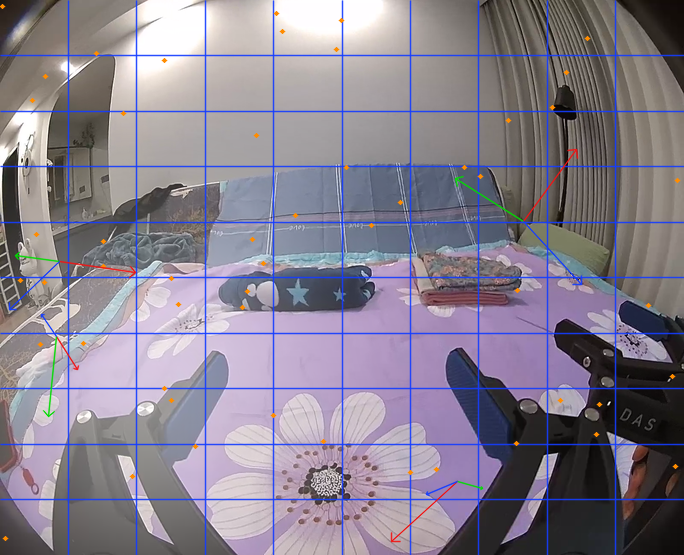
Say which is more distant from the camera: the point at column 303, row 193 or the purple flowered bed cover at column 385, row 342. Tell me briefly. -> The point at column 303, row 193 is the more distant one.
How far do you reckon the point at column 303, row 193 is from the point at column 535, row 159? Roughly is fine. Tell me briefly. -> I get 1356 mm.
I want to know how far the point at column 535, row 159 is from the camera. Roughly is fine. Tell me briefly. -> Estimated at 1095 mm.
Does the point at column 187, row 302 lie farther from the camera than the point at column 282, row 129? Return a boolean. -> False
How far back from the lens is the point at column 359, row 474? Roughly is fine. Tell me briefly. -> That's 203 mm.
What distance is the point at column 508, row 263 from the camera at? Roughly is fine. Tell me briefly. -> It's roughly 770 mm from the lens.
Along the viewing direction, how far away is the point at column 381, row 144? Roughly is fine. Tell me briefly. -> 1301 mm, roughly.
